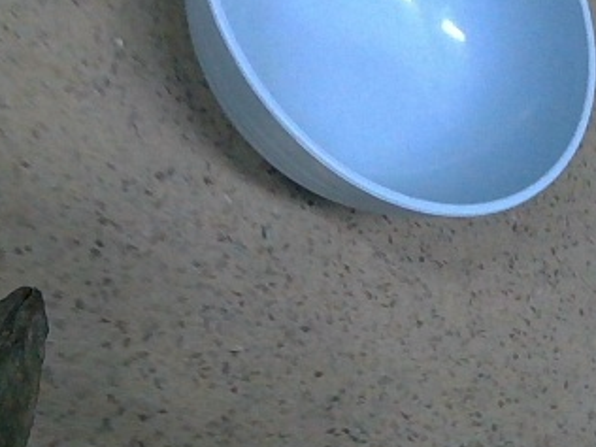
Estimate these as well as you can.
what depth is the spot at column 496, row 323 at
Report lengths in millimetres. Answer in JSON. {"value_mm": 270}
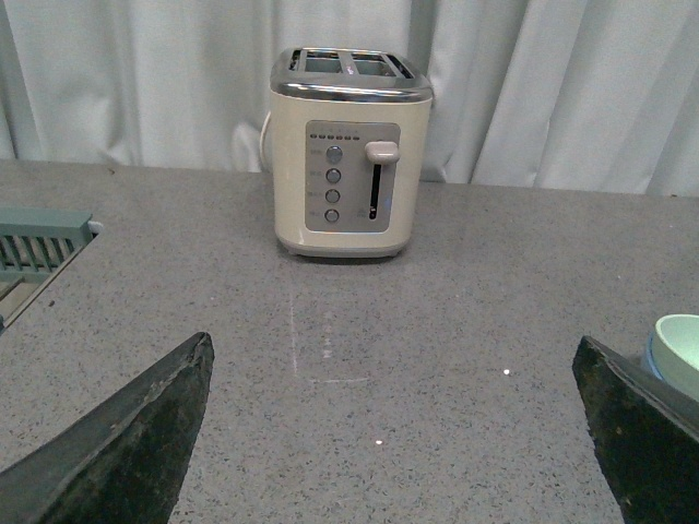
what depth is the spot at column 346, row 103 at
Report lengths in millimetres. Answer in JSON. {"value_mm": 385}
